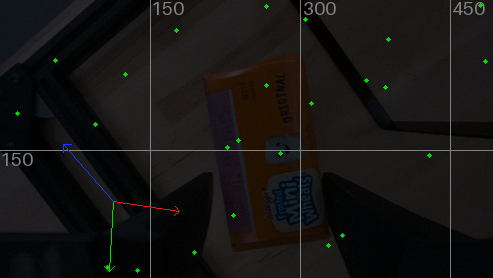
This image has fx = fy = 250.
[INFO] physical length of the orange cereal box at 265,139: 7.0 cm
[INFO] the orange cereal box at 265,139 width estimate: 3.9 cm
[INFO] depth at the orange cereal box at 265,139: 9.4 cm
